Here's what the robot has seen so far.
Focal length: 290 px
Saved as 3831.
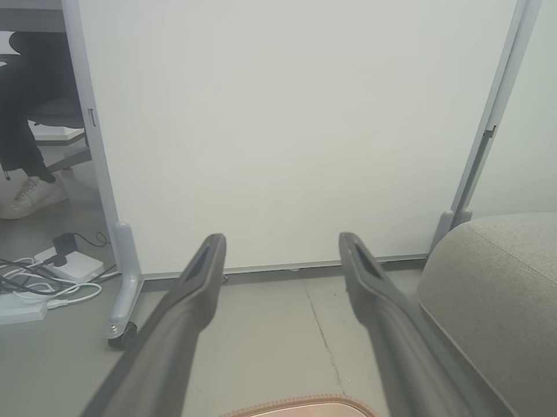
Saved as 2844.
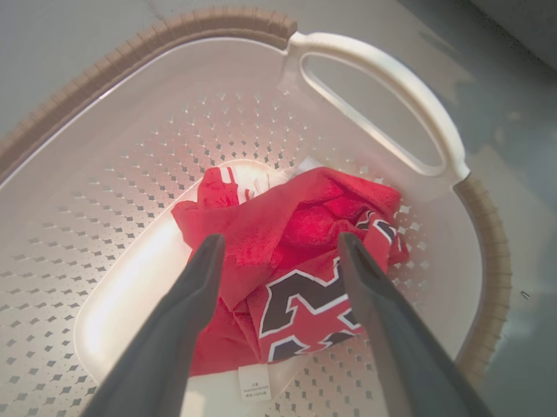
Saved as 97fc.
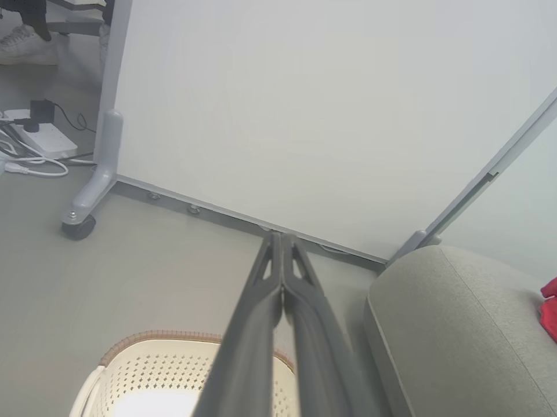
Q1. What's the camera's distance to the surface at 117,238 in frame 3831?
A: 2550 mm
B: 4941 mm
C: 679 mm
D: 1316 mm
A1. C

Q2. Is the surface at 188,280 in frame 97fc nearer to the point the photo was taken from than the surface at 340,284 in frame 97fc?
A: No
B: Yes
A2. B

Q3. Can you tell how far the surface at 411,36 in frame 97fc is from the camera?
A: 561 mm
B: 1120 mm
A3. A

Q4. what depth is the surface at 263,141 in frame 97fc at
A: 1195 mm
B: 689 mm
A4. B

